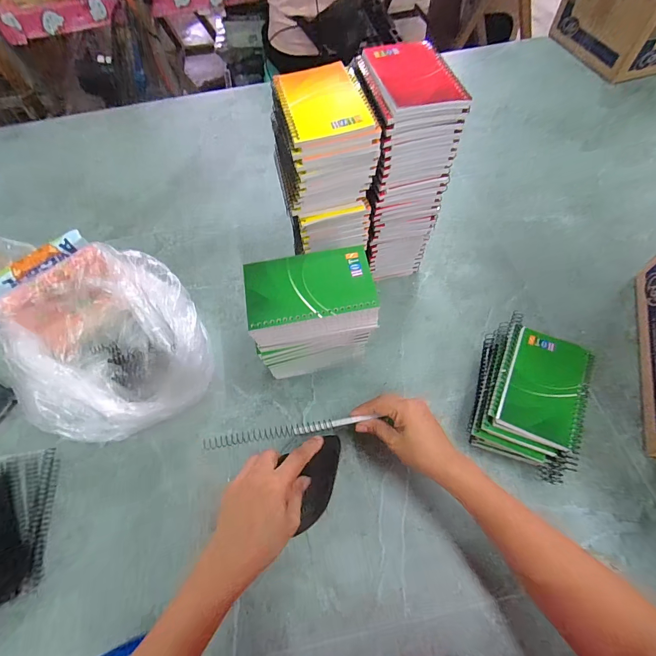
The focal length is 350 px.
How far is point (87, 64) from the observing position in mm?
1302

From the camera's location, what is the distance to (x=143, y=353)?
54.4 cm

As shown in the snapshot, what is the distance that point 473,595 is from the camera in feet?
1.259

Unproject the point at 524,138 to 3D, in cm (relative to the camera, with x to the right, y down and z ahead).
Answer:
(43.1, -41.5, 76.7)

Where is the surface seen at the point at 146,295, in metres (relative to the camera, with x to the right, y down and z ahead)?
(-0.276, -0.049, 0.534)

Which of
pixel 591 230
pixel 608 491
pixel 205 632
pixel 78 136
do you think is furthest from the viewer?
pixel 78 136

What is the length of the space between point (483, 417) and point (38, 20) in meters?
2.227

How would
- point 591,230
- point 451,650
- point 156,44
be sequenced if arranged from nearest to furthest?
1. point 451,650
2. point 591,230
3. point 156,44

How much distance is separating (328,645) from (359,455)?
196 mm

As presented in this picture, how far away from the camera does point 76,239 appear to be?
1.765 feet

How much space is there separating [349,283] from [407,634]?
0.378 metres

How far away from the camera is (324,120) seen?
352 mm

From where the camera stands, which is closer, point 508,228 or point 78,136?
point 508,228

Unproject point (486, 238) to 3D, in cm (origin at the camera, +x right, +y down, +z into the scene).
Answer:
(28.8, -16.3, 63.5)

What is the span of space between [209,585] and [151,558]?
0.193 meters

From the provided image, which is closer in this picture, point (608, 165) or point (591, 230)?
point (591, 230)

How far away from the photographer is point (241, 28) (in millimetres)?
1828

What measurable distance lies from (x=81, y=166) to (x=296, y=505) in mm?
924

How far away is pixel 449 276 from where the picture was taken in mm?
594

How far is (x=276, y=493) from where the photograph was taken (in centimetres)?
31.9

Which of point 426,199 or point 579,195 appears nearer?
point 426,199

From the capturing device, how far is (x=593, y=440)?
17.83 inches

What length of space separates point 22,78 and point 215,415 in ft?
6.861
